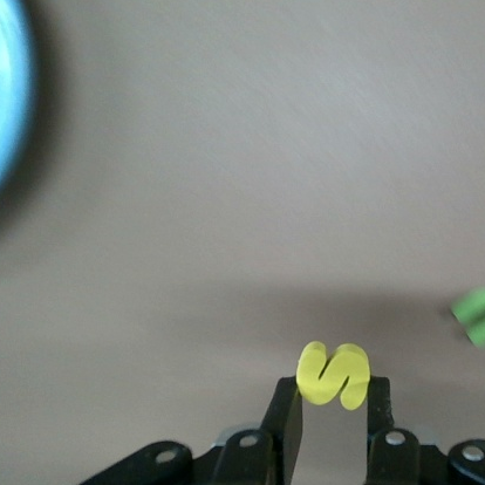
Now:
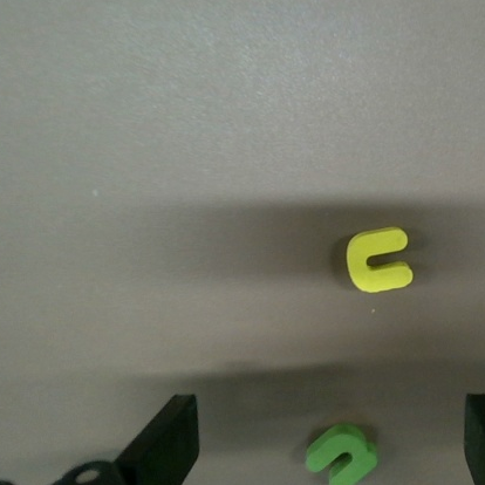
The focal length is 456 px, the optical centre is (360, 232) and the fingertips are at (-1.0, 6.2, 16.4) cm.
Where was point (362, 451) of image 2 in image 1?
out of view
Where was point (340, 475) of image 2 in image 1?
[482, 327]
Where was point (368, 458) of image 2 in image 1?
out of view
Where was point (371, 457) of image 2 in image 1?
out of view
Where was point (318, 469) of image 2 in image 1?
[462, 317]
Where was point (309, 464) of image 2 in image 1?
[456, 313]
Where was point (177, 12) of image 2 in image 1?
out of view
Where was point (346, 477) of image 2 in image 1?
out of view
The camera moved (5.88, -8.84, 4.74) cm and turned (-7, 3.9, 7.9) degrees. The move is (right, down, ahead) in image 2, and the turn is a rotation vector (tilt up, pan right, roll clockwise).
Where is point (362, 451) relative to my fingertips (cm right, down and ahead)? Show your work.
Same point in image 1: out of view, so can't triangulate
Estimated depth ≈ 18.8 cm
Right of the camera = (x − centre x) × depth ÷ focal length = (362 − 360) × 18.8 ÷ 456 = 0.1 cm
Down from the camera = (y − centre y) × depth ÷ focal length = (451 − 232) × 18.8 ÷ 456 = 9.0 cm
From the fingertips = (right, down, depth) − fingertips = (0.1, 9.0, 18.8) − (-1.0, 6.2, 16.4) = (1.1, 2.8, 2.4) cm
Between the fingers? no
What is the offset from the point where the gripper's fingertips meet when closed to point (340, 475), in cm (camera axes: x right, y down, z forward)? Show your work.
Same point in image 1: (482, 327)
Lens distortion: small
Without the rotation = (482, 327) rotated by (7, -3.9, -7.9) degrees = (455, 254)
Disparity in y = 254 − 475 = -221 px
Pixels from centre = 254 − 232 = 22 px
Depth = (focal length × move down − pixels from centre × move ahead) ÷ disparity = (456 × (-8.84) − 22 × 4.74) ÷ (-221) = (-4031.04 − 104.28) ÷ (-221) = -4135.32 ÷ (-221) = 18.7 cm
Right of the camera ≈ -0.9 cm
Down from the camera ≈ 10.1 cm
From the fingertips = (right, down, depth) − fingertips = (-0.9, 10.1, 18.7) − (-1.0, 6.2, 16.4) = (0.1, 3.9, 2.3) cm
Between the fingers? no
